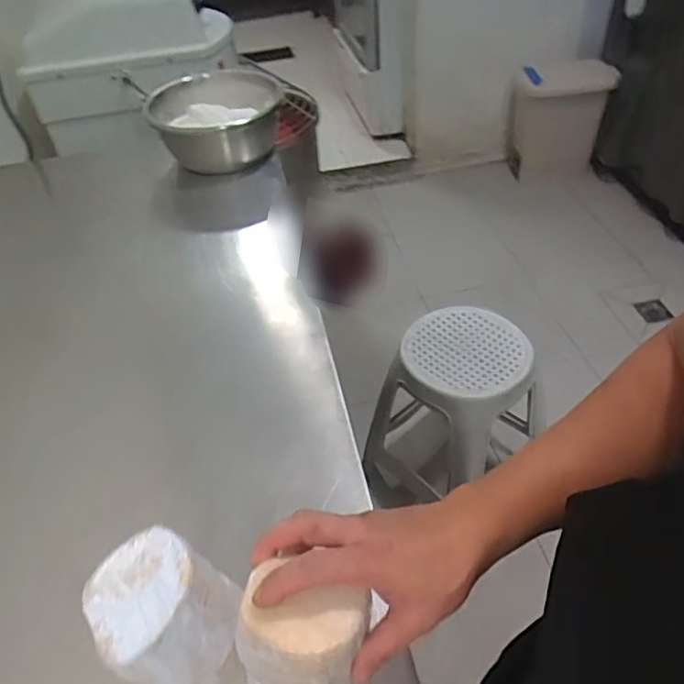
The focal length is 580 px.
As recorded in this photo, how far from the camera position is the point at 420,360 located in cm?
119.6

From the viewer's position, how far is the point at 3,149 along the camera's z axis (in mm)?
1233

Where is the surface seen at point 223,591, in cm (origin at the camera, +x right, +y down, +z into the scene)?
(-9.3, 19.6, 45.5)

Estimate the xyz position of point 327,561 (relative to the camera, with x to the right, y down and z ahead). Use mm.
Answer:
(-10, 148, 391)

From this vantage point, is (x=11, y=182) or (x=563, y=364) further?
(x=563, y=364)

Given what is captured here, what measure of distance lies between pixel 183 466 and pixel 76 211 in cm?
54.9

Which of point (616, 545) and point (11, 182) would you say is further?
point (11, 182)

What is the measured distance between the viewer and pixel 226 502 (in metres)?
1.04

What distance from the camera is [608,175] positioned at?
7.473 ft

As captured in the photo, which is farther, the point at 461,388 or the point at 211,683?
the point at 461,388

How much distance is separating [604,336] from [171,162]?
1458 millimetres

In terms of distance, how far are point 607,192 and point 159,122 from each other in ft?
5.97

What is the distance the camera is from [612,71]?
2.15 meters

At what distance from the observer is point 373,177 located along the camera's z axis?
2412 mm

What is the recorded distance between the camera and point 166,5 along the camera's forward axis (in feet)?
4.76

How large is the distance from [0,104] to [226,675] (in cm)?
112.4

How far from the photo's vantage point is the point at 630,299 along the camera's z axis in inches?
76.85

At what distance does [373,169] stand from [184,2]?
3.725ft

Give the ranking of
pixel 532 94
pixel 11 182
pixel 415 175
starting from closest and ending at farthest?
pixel 11 182, pixel 532 94, pixel 415 175

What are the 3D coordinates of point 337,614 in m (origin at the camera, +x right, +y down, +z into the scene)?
(-0.003, 0.185, 0.395)

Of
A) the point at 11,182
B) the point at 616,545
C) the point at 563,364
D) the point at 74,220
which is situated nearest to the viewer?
the point at 616,545

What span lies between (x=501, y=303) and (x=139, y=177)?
4.153 feet

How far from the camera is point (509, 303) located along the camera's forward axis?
1.97m
